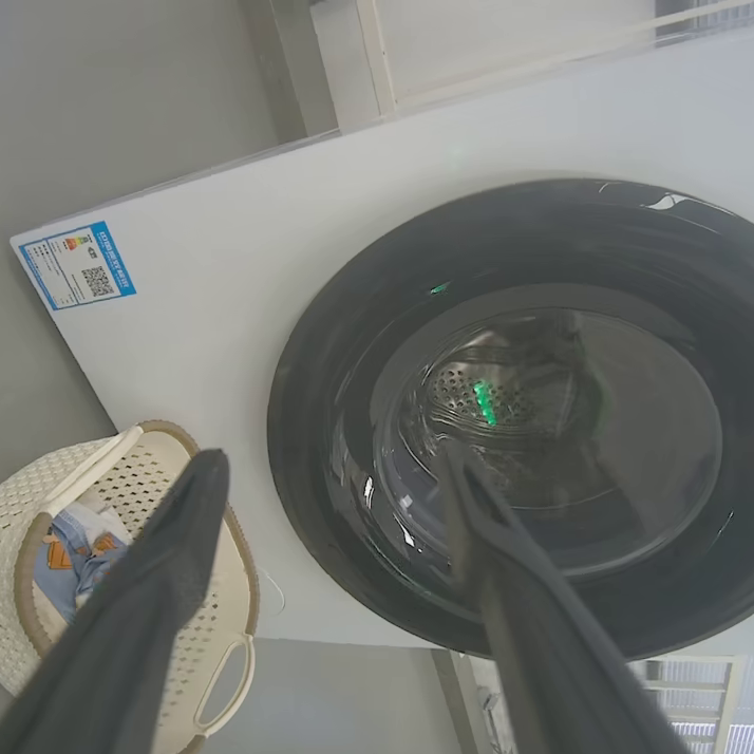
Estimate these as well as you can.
the small blue label real width ... 6 centimeters
depth at the small blue label ... 46 centimeters
